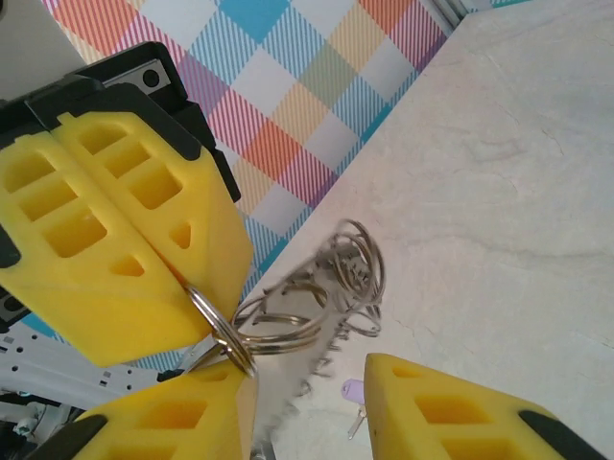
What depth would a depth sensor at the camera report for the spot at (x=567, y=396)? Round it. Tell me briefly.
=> Depth: 27 cm.
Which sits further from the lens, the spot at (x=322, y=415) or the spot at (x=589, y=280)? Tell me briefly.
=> The spot at (x=322, y=415) lies farther out.
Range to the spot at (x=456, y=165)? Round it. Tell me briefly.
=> Its depth is about 49 cm.
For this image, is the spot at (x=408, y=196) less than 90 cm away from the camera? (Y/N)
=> Y
